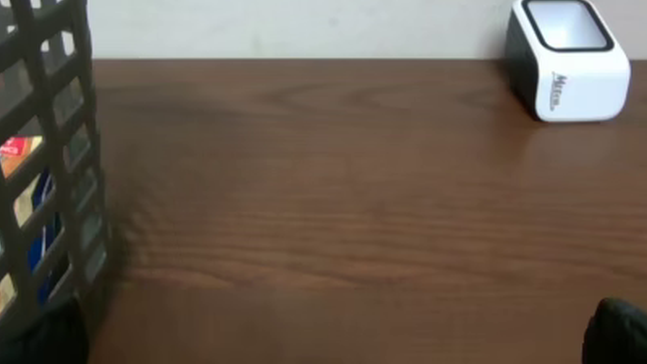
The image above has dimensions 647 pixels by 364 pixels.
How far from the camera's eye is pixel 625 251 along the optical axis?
1.142 feet

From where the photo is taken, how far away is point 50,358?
8.8 centimetres

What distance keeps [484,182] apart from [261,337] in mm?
215

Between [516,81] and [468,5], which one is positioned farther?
[468,5]

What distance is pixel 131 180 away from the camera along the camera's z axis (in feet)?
1.364

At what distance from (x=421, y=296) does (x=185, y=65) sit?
401 mm

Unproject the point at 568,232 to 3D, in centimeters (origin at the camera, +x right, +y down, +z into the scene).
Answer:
(17.0, 3.5, 36.5)

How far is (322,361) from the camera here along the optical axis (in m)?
0.285

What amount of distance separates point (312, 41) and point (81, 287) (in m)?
0.412

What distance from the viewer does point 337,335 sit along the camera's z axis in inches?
11.75

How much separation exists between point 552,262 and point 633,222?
3.24 inches

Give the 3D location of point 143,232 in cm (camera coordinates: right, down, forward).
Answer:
(-12.4, 3.4, 36.7)

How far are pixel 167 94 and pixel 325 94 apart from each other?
16.2 centimetres

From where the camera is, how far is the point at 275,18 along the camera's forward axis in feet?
1.915

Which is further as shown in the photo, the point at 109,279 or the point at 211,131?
the point at 211,131

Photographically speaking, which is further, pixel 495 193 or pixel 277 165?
pixel 277 165

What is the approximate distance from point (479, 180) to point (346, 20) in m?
0.267

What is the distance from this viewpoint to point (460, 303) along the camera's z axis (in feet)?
1.036

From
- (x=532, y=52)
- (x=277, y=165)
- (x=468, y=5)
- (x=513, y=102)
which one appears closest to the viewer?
(x=277, y=165)

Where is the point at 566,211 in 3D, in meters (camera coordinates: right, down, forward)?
(0.178, 0.021, 0.382)

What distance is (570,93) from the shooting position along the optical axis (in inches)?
18.42

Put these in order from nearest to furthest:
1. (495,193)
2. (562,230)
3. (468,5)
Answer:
(562,230), (495,193), (468,5)

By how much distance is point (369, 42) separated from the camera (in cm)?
60.0
